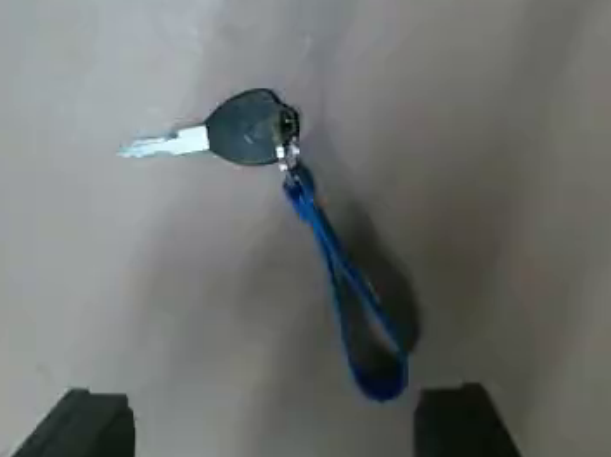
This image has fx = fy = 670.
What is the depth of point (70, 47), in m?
0.24
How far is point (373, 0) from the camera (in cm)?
24.5
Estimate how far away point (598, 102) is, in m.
0.26
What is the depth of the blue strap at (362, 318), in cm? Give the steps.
Physical span ≈ 9.8 cm
Edges: (309, 171), (392, 399)
Apparent span = sqrt((392 - 309)^2 + (399 - 171)^2) = 243 px
Depth = focal length * physical span / apparent span = 670 * 9.8 / 243 = 27.0 cm
